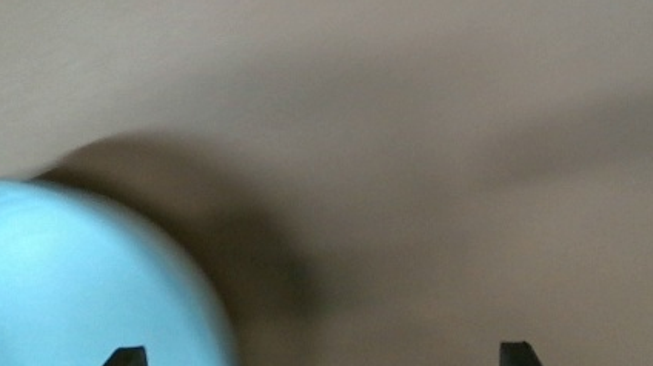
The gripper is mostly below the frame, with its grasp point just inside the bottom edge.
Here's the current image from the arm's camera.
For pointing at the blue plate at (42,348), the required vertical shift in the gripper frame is down.
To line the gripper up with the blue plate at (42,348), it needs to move 7 inches left.
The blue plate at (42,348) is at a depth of 13 inches.
